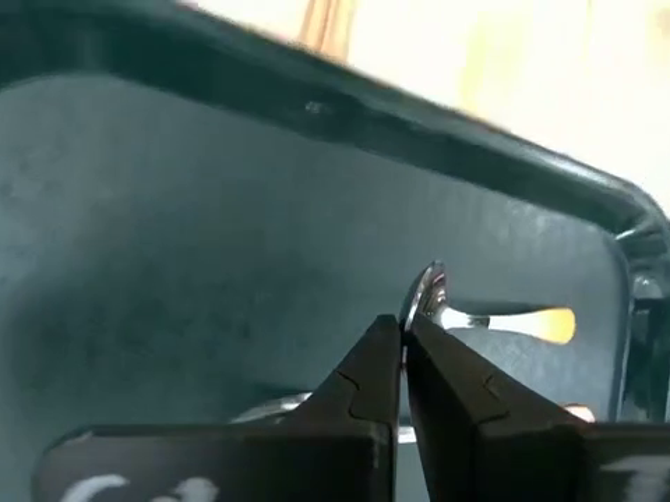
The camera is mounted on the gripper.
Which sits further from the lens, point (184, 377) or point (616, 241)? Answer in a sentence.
Point (616, 241) is the farther one.
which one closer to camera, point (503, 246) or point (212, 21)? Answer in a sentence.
It looks like point (212, 21) is nearer.
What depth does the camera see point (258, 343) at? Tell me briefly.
Approximately 16.8cm.
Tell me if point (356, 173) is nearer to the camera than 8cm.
No.
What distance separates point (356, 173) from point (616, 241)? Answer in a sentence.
The distance is about 17.1cm.
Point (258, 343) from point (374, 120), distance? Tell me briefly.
Best guess: 9.5cm.
